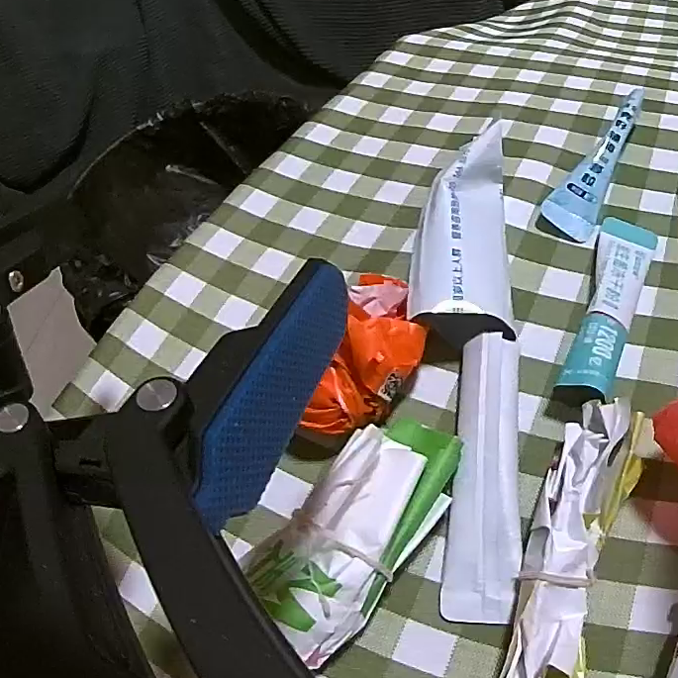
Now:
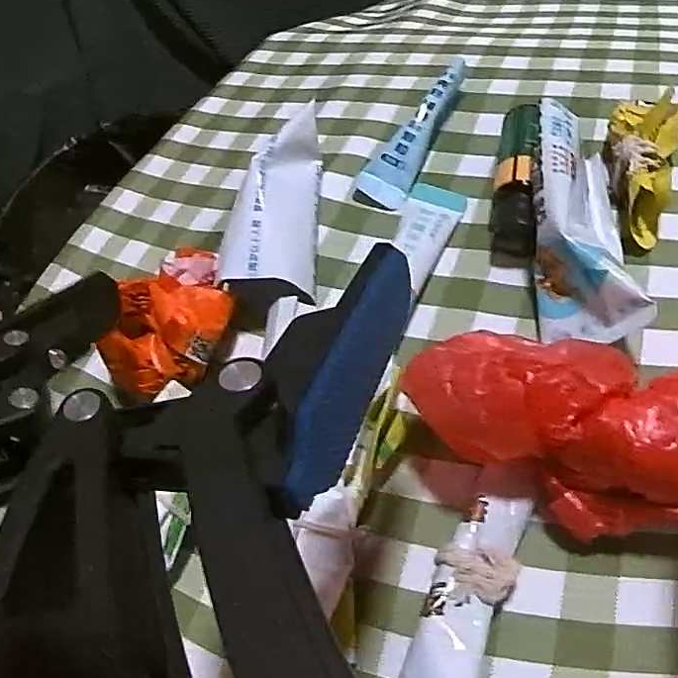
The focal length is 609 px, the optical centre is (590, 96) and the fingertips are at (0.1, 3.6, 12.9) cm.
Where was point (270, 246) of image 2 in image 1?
[472, 277]
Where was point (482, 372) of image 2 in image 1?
out of view
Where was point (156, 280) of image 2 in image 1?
[350, 311]
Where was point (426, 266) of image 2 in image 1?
[631, 305]
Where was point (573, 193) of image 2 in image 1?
out of view
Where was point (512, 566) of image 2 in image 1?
out of view
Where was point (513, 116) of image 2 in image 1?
out of view
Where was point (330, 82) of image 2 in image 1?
[484, 97]
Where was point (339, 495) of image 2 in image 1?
[581, 545]
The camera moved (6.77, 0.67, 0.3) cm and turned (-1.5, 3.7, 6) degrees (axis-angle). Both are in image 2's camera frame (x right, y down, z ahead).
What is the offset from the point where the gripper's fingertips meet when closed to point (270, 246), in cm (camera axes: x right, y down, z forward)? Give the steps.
Match in image 1: (472, 277)
Lens distortion: too large to triangulate
Estimated depth ≈ 18.7 cm
Right of the camera ≈ -11.2 cm
Down from the camera ≈ 5.3 cm
Offset = (right, down, depth) - fingertips = (-11.2, 5.3, 18.7) - (0.1, 3.6, 12.9) = (-11.3, 1.7, 5.8) cm
Would closing now pinch that exact spot? no
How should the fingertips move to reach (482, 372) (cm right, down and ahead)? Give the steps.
Match in image 1: out of view, so can't triangulate
Estimated depth ≈ 13.1 cm
Right of the camera ≈ -2.5 cm
Down from the camera ≈ 6.5 cm
Offset = (right, down, depth) - fingertips = (-2.5, 6.5, 13.1) - (0.1, 3.6, 12.9) = (-2.6, 2.9, 0.2) cm
Would closing now pinch that exact spot? no
